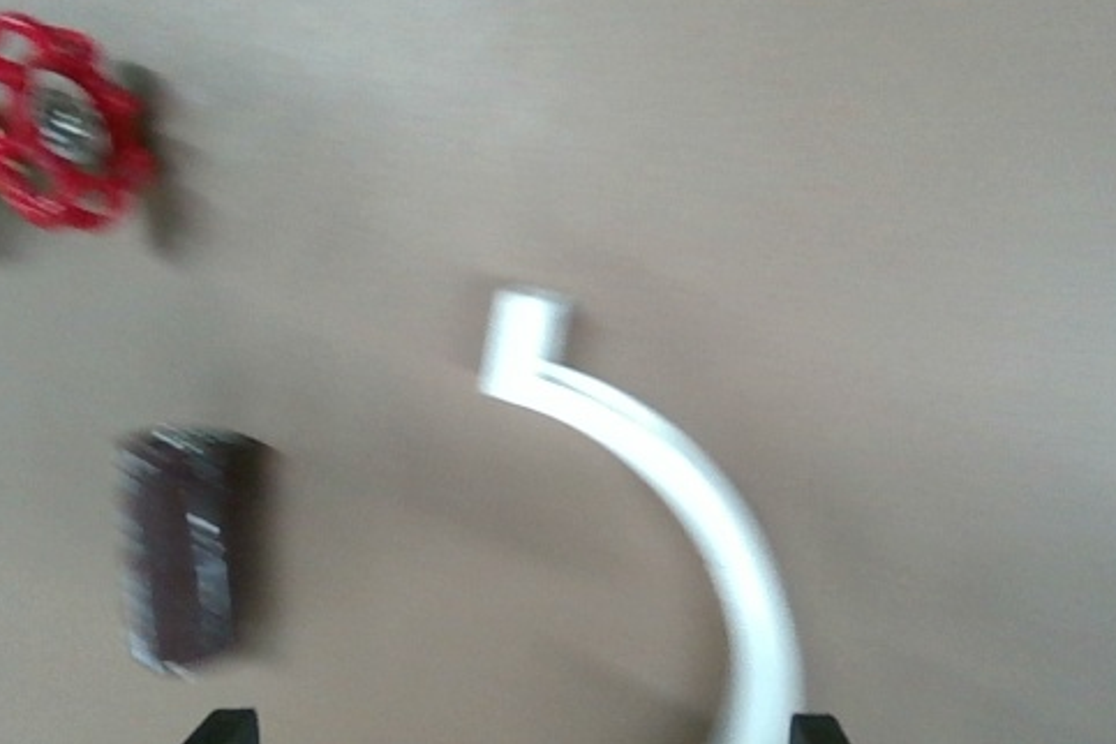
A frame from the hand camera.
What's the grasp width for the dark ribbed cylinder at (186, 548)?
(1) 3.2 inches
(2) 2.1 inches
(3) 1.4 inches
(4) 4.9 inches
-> 3
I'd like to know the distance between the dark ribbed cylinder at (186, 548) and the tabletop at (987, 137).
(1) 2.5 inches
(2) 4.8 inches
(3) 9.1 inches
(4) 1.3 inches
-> 3
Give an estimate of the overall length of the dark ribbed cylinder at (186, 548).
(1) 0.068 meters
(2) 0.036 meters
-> 1
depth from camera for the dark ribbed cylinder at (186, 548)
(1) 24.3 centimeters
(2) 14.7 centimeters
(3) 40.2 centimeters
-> 1
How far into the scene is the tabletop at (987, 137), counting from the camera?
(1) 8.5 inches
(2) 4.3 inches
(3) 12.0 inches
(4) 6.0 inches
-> 1
